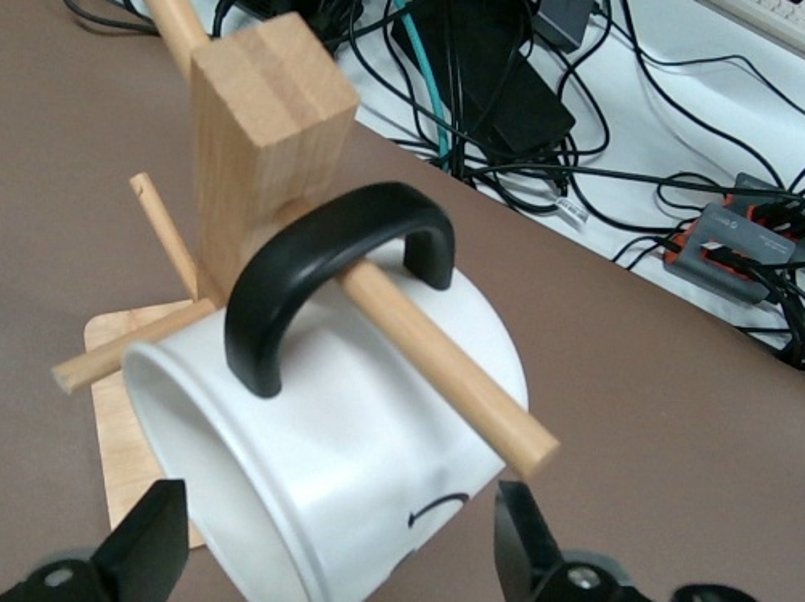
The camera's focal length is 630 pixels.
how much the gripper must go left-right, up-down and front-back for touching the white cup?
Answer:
left 0.3 centimeters, up 2.1 centimeters, back 2.3 centimeters
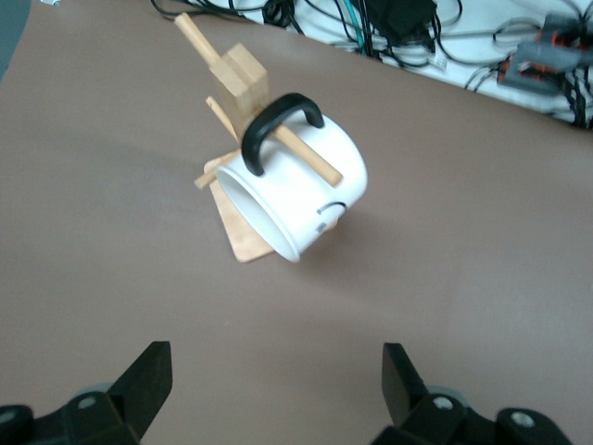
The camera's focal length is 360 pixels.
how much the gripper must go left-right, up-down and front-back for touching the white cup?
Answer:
right 0.3 centimeters, up 7.0 centimeters, forward 9.0 centimeters
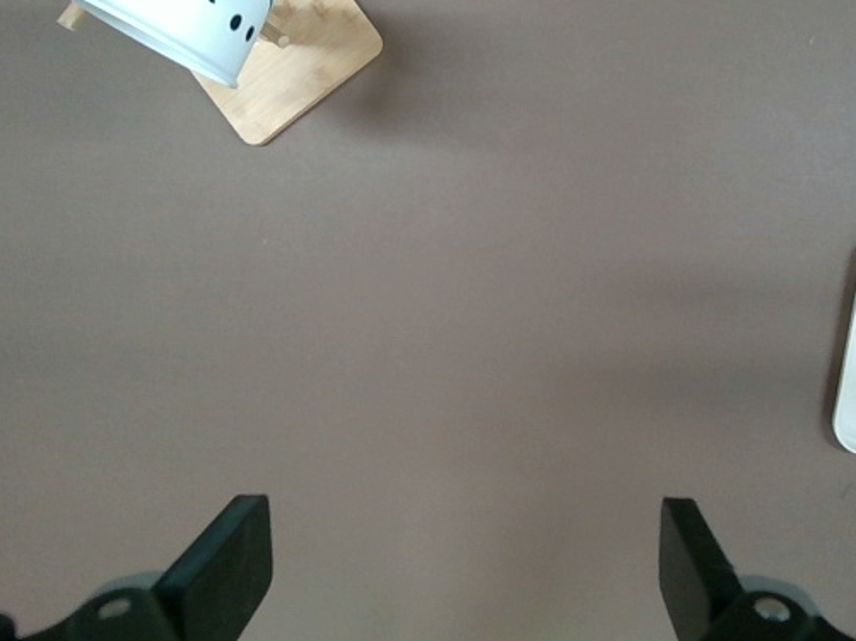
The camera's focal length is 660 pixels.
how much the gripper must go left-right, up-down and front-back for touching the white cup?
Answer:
left 15.1 centimeters, up 18.9 centimeters, forward 19.3 centimeters
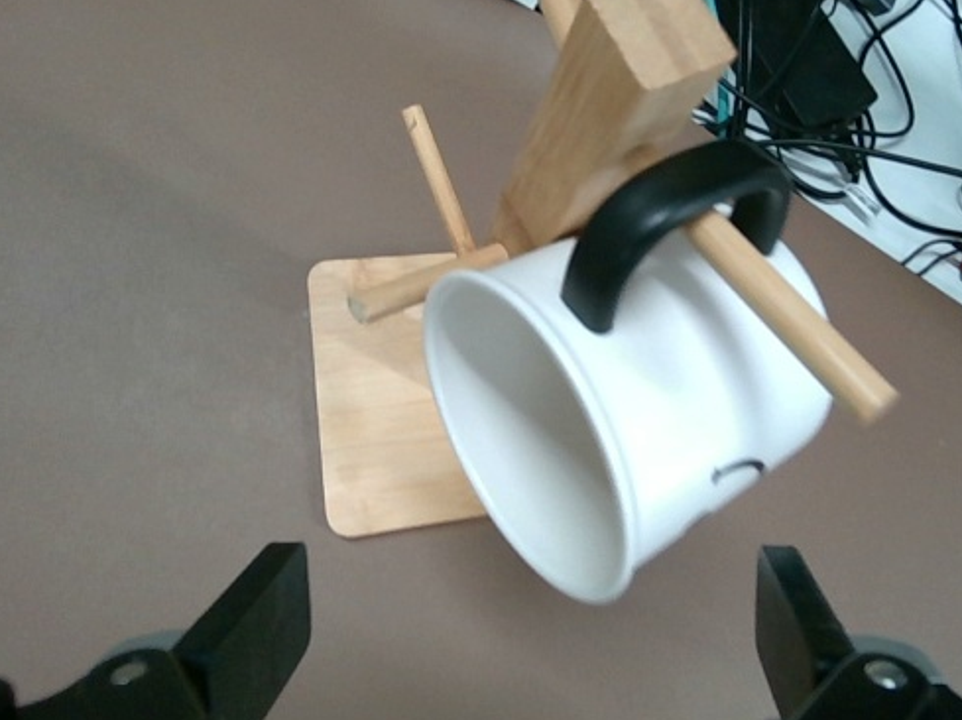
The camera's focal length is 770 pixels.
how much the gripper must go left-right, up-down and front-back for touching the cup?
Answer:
right 1.9 centimeters, up 4.0 centimeters, forward 1.4 centimeters
